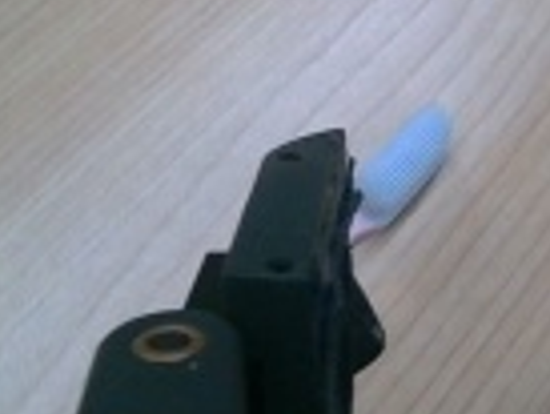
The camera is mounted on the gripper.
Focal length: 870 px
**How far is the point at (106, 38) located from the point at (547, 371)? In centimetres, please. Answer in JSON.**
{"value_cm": 12.0}

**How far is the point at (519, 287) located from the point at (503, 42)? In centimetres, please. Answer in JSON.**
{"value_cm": 5.9}

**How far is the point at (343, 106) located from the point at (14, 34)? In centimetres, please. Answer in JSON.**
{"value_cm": 7.3}

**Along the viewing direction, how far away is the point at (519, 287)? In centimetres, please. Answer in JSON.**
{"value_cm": 18.4}

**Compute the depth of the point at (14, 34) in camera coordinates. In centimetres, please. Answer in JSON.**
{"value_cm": 19.6}

